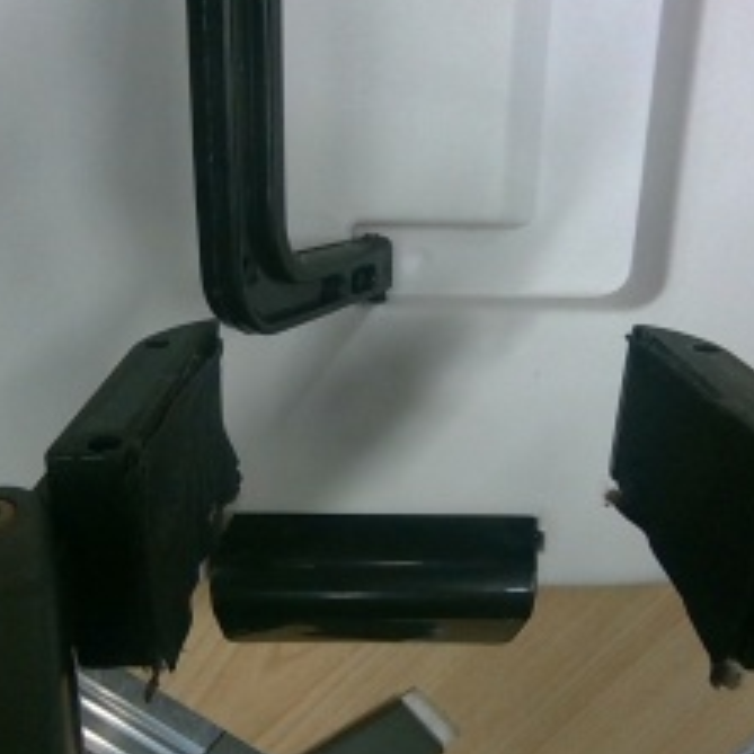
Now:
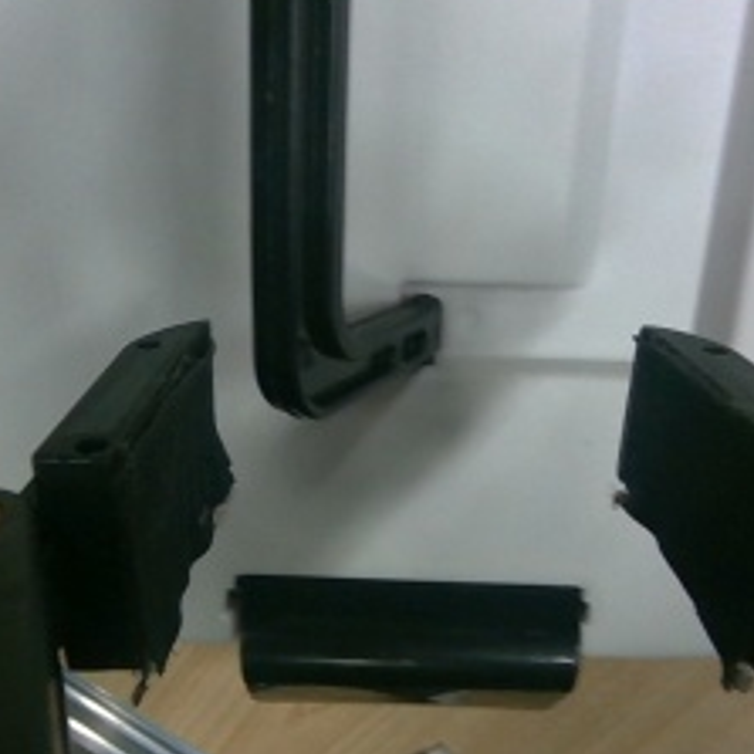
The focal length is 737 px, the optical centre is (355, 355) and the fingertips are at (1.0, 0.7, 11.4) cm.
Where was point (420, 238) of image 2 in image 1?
[367, 181]
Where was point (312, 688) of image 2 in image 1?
[285, 624]
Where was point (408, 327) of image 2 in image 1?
[358, 261]
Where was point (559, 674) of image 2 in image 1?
[519, 603]
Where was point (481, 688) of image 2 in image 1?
[447, 617]
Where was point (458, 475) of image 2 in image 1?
[417, 409]
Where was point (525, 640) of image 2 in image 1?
[486, 570]
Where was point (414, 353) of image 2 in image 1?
[364, 287]
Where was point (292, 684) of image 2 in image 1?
[264, 621]
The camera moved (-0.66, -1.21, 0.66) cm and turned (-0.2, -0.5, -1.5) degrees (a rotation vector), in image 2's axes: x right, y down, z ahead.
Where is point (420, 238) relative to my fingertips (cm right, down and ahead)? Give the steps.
Match in image 1: (367, 181)
Lens distortion: small
Without the rotation = (367, 181) rotated by (0.2, 0.5, 1.5) degrees = (378, 179)
Shift in y = 179 − 238 = -59 px
Pixels from centre = 179 − 355 = -176 px
Depth = (focal length × move down − pixels from centre × move ahead) ÷ shift = (737 × (-1.21) − (-176) × 0.66) ÷ (-59) = (-891.77 − (-116.16)) ÷ (-59) = -775.61 ÷ (-59) = 13.1 cm
Right of the camera = (x − centre x) × depth ÷ focal length = (420 − 355) × 13.1 ÷ 737 = 1.2 cm
Down from the camera = (y − centre y) × depth ÷ focal length = (238 − 355) × 13.1 ÷ 737 = -2.1 cm
From the fingertips = (right, down, depth) − fingertips = (1.2, -2.1, 13.1) − (1.0, 0.7, 11.4) = (0.2, -2.8, 1.7) cm
Would the fingertips close on that exact spot? no
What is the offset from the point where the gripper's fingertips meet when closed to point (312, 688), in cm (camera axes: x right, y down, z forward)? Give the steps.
Match in image 1: (285, 624)
Lens distortion: small
Without the rotation = (285, 624) rotated by (0.2, 0.5, 1.5) degrees = (285, 619)
Shift in y = 619 − 688 = -69 px
Pixels from centre = 619 − 355 = 264 px
Depth = (focal length × move down − pixels from centre × move ahead) ÷ shift = (737 × (-1.21) − 264 × 0.66) ÷ (-69) = (-891.77 − 174.24) ÷ (-69) = -1066.01 ÷ (-69) = 15.4 cm
Right of the camera = (x − centre x) × depth ÷ focal length = (312 − 355) × 15.4 ÷ 737 = -0.9 cm
Down from the camera = (y − centre y) × depth ÷ focal length = (688 − 355) × 15.4 ÷ 737 = 7.0 cm
From the fingertips = (right, down, depth) − fingertips = (-0.9, 7.0, 15.4) − (1.0, 0.7, 11.4) = (-1.9, 6.3, 4.0) cm
Would the fingertips close on that exact spot? no
